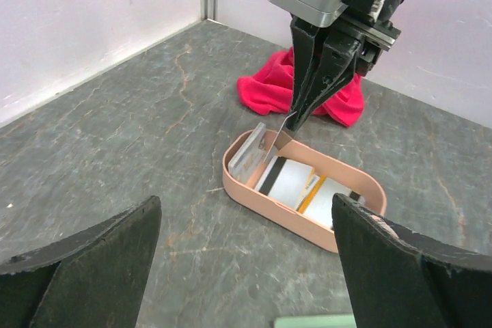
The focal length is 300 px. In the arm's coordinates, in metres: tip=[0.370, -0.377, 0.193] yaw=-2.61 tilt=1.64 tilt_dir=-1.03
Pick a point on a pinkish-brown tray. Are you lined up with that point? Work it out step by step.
Pinkish-brown tray: pixel (344, 173)
Spot straight below the gripper: (234, 314)
Offset right in the image ≈ 0.131 m
Offset up in the image ≈ 0.158 m
Image right, in the arm's axes = (cos(yaw), sin(yaw)) = (cos(-2.61), sin(-2.61)) = (-0.862, -0.507)
Image up, in the arm's axes = (-sin(yaw), cos(yaw)) = (0.507, -0.862)
Move = offset right × image right + offset up × image up = 0.131 × (-0.862, -0.507) + 0.158 × (0.507, -0.862) = (-0.033, -0.203) m
Goal = tip + move = (0.370, -0.377) + (-0.033, -0.203) = (0.337, -0.580) m
Length of the move = √((-0.033)² + (-0.203)²) = 0.206 m
Lined up (within 0.02 m)? 0.206 ≥ 0.02, so no
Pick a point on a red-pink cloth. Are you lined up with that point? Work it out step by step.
Red-pink cloth: pixel (265, 88)
Spot straight below the gripper: (234, 314)
Offset right in the image ≈ 0.036 m
Offset up in the image ≈ 0.318 m
Image right, in the arm's axes = (cos(yaw), sin(yaw)) = (cos(-2.61), sin(-2.61)) = (-0.862, -0.507)
Image up, in the arm's axes = (-sin(yaw), cos(yaw)) = (0.507, -0.862)
Move = offset right × image right + offset up × image up = 0.036 × (-0.862, -0.507) + 0.318 × (0.507, -0.862) = (0.130, -0.292) m
Goal = tip + move = (0.370, -0.377) + (0.130, -0.292) = (0.500, -0.669) m
Length of the move = √(0.130² + (-0.292)²) = 0.320 m
Lined up (within 0.02 m)? 0.320 ≥ 0.02, so no
